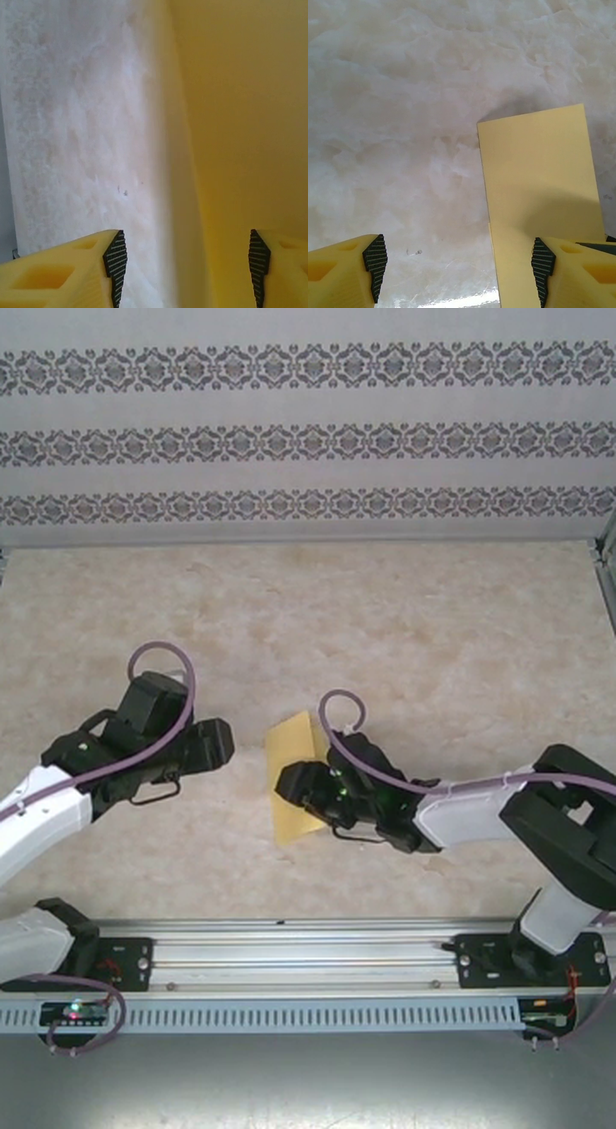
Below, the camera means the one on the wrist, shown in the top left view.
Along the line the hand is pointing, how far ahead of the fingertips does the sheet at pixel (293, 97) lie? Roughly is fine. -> 2 centimeters
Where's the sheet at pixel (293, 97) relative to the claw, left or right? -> Right
